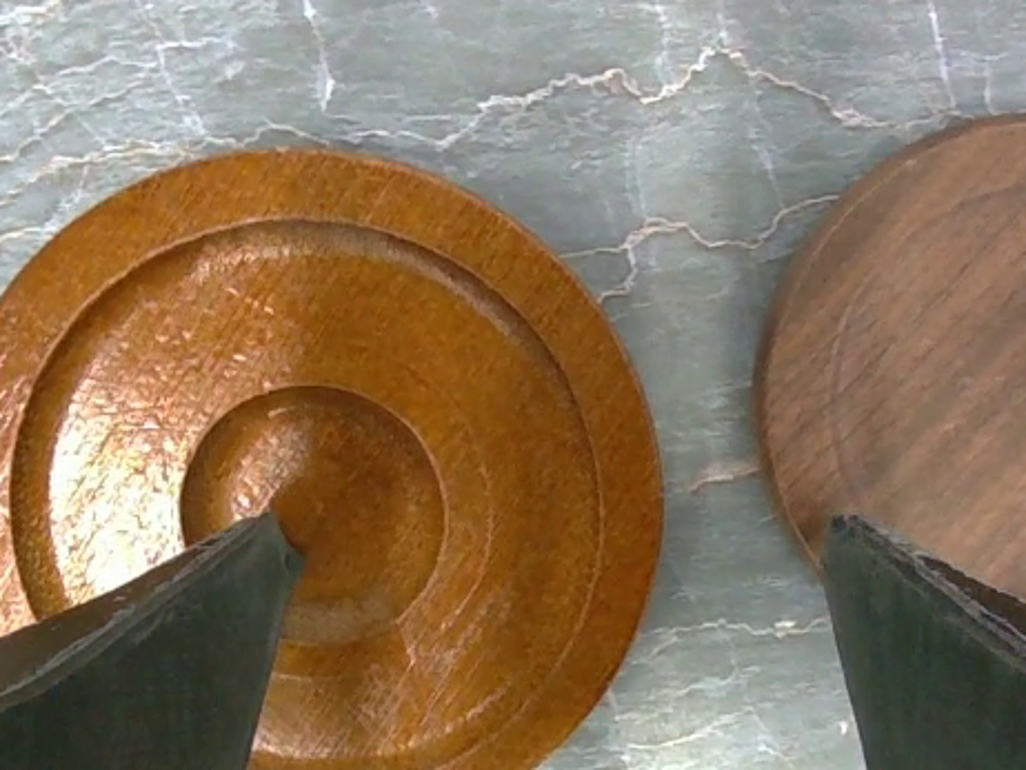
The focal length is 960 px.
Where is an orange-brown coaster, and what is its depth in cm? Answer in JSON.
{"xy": [294, 340], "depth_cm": 14.6}
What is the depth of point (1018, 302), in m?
0.156
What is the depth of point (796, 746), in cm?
17.0
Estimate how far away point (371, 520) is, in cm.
15.4
